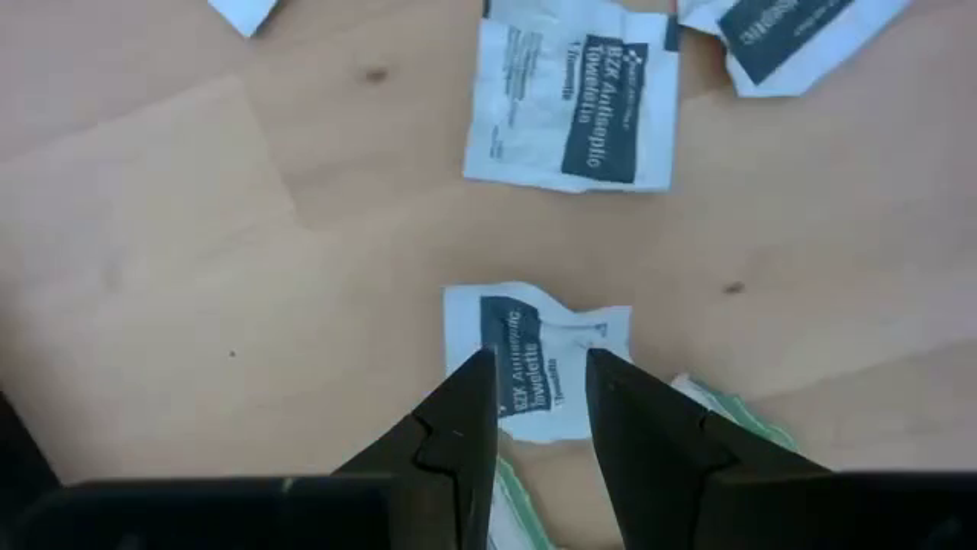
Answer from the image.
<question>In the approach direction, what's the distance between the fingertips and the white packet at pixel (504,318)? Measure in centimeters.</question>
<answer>About 3.5 centimeters</answer>
